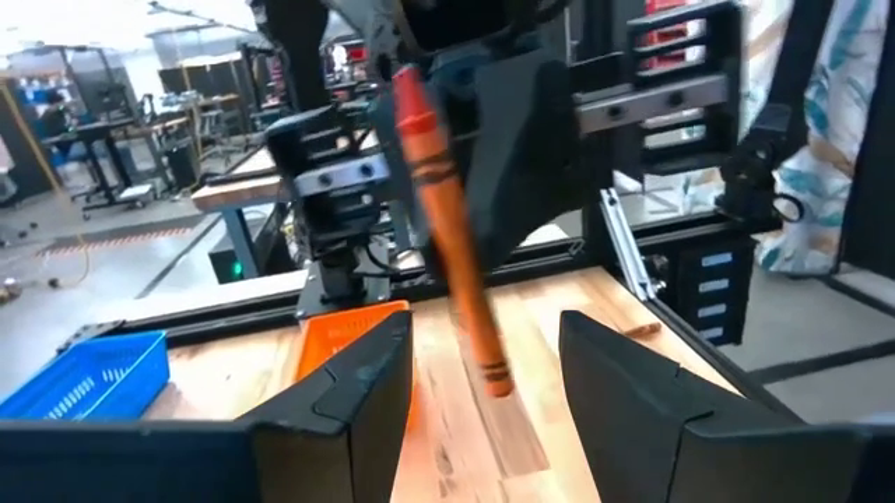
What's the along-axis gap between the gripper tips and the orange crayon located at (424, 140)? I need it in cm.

1.0 cm.

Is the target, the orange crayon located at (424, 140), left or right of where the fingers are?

Left.

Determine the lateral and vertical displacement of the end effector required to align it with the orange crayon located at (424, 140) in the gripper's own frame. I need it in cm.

1.6 cm left, 4.5 cm up.

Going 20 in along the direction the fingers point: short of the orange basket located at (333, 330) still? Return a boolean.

False

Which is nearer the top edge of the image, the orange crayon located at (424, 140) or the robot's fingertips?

The orange crayon located at (424, 140).

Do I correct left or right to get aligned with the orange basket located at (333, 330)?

Left.

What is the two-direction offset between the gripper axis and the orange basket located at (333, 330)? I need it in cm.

14.1 cm left, 19.5 cm down.

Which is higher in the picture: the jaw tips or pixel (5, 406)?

The jaw tips.

